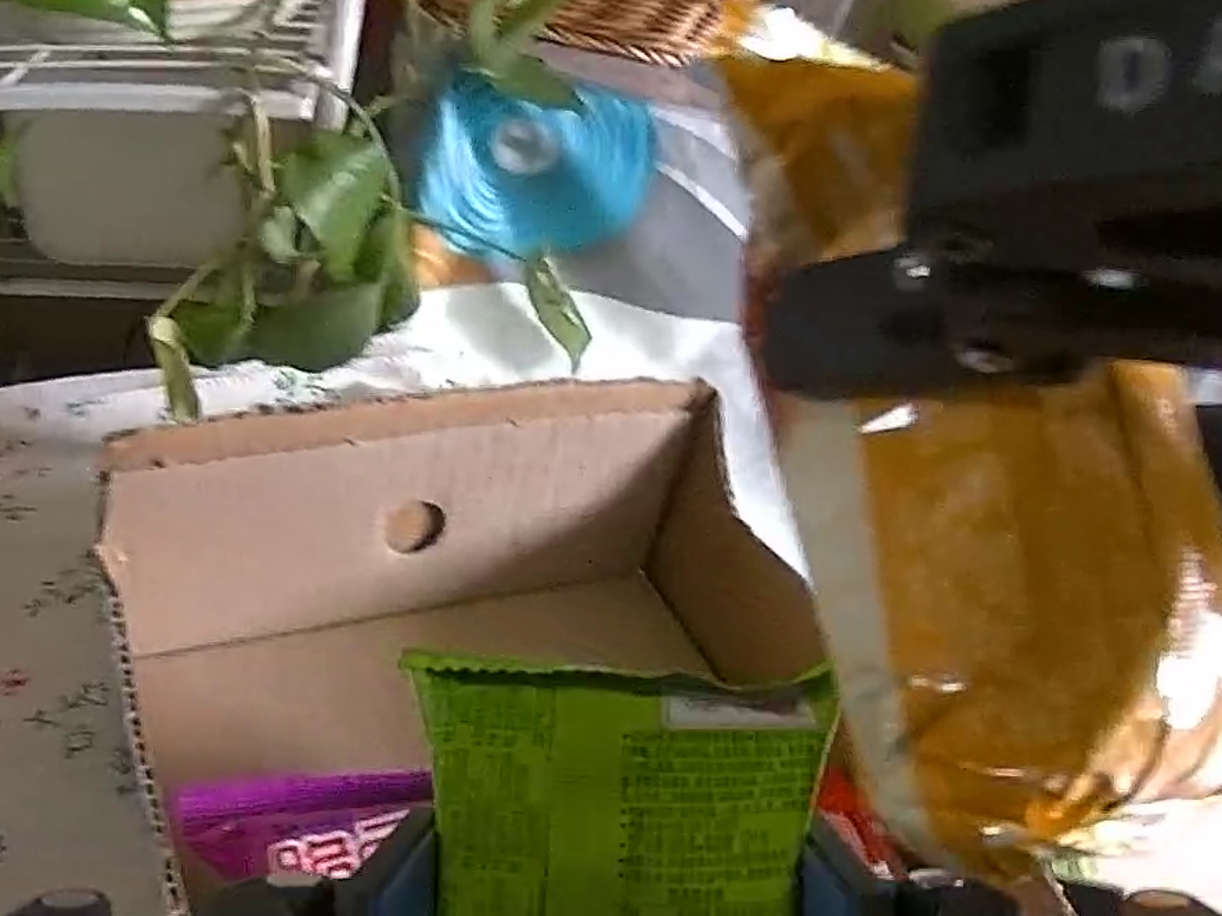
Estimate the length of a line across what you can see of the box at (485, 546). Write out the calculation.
Actual size ≈ 20.3 cm
Edges: (124, 683), (721, 458)
Size in pixels = sqrt((721 - 124)^2 + (683 - 458)^2) = 638 px
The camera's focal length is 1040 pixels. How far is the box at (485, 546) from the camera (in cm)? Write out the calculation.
Distance = focal length * actual size / size in pixels = 1040 * 20.3 / 638 = 33.1 cm
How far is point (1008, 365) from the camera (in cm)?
9.5
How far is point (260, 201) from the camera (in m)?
0.315
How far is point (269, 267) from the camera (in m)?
0.365
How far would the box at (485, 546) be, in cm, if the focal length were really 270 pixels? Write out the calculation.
Distance = focal length * actual size / size in pixels = 270 * 20.3 / 638 = 8.6 cm
